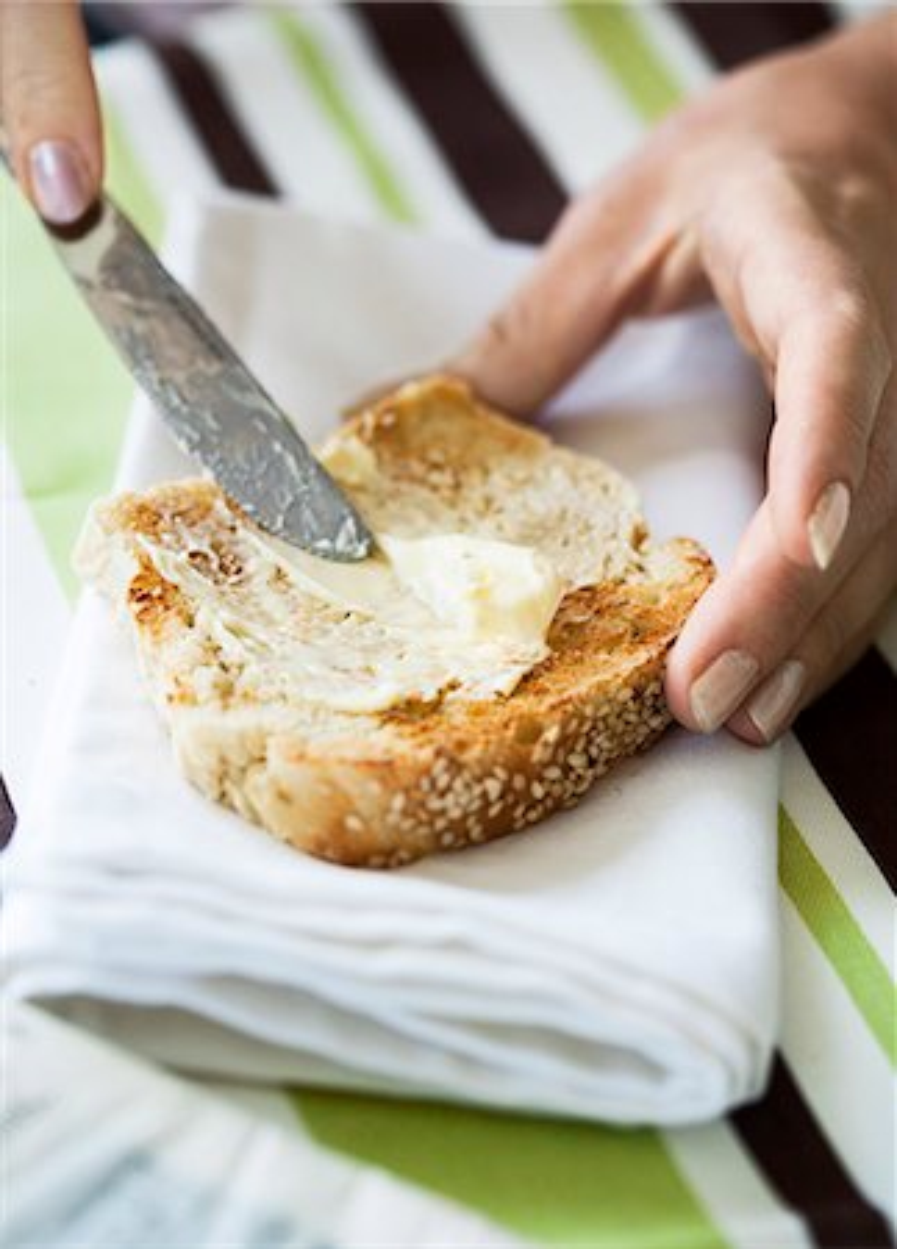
Width-wise, the toasted bread comes in at 10.0 cm.
